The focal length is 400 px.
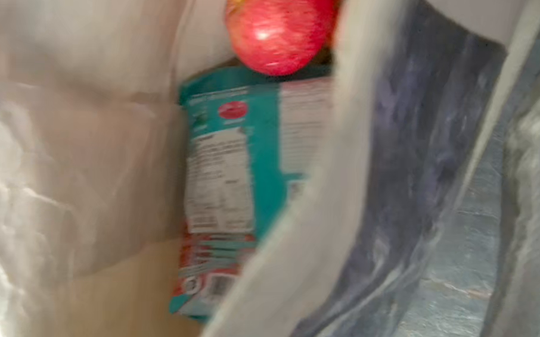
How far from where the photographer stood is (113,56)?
198 mm

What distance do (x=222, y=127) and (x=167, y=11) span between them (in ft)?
0.223

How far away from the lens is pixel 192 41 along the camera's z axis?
24.4 cm

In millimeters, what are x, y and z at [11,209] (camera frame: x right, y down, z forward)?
(-106, 15, 147)

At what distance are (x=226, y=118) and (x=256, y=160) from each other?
0.029 m

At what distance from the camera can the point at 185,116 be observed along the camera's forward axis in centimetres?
25.0

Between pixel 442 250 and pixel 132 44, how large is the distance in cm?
25.2

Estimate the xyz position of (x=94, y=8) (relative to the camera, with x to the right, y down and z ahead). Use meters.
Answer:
(-0.082, -0.070, 0.178)

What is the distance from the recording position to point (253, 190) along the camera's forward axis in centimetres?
22.2

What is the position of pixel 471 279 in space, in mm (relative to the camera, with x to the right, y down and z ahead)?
(135, 73, 309)

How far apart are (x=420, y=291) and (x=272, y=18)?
221 mm

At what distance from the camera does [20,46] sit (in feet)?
0.486

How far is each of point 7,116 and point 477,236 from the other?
298 millimetres

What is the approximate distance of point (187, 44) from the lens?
24.2cm

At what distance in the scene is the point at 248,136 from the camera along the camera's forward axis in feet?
0.736

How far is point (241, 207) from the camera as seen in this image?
0.741ft

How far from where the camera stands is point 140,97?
0.223 m

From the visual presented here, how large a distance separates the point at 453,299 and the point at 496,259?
0.038 meters
